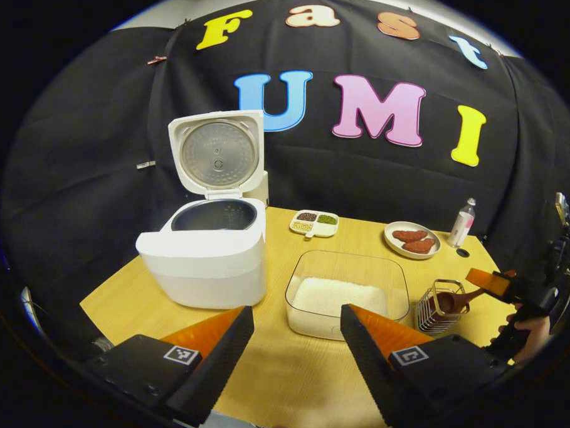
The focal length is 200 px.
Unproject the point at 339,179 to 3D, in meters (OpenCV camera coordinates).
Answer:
(0.214, -0.154, 0.758)

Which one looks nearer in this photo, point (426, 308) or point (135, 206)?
point (426, 308)

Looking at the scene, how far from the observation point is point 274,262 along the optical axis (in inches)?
20.19

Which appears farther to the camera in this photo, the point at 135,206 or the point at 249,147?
the point at 135,206

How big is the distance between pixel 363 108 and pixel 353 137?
0.461 feet

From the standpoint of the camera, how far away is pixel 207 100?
0.740 metres

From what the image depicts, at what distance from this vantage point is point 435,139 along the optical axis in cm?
55.3

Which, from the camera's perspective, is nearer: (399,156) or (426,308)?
(426,308)

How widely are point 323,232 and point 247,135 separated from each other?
1.304 ft

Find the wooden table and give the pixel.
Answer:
[281,371]

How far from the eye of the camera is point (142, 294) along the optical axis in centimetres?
37.0

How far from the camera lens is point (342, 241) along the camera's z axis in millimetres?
600

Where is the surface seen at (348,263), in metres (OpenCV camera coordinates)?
(0.128, 0.113, 0.380)

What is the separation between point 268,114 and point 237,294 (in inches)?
28.96

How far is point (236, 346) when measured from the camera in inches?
3.84

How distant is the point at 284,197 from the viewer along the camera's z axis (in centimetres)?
85.8

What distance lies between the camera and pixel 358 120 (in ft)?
2.075

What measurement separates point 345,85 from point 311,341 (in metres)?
0.873
